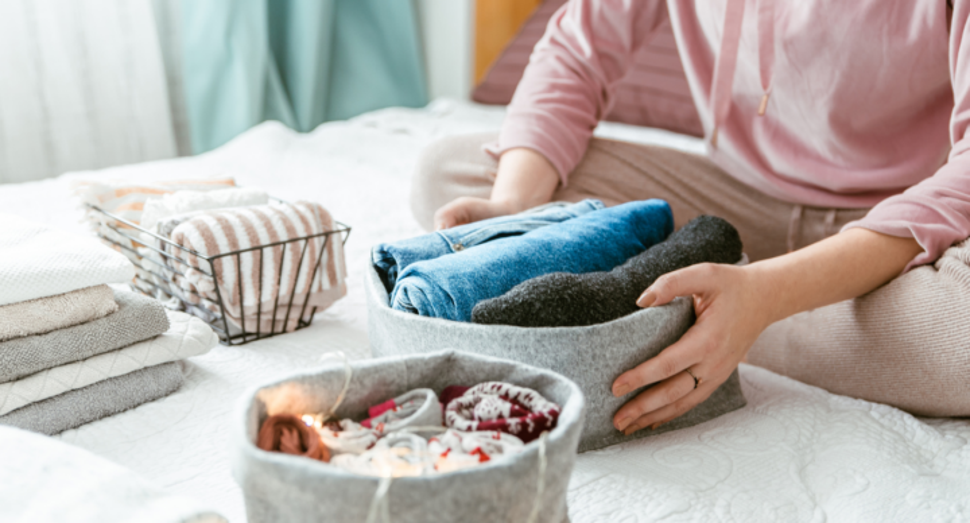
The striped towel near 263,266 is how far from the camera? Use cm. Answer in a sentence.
Along the camera's viewing axis, the striped towel near 263,266 is 110.5 cm out.

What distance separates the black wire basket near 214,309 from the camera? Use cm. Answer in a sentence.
The camera sees the black wire basket near 214,309 at a depth of 109.7 cm.

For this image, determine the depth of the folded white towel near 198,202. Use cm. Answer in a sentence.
The camera sees the folded white towel near 198,202 at a depth of 115.4 cm.

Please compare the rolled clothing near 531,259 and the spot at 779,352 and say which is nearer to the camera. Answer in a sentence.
Looking at the rolled clothing near 531,259 and the spot at 779,352, what sits nearer the lens is the rolled clothing near 531,259.

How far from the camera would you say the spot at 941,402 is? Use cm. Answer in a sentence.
The distance between the lens and the spot at 941,402 is 103.0 cm.

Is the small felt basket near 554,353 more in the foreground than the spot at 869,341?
yes

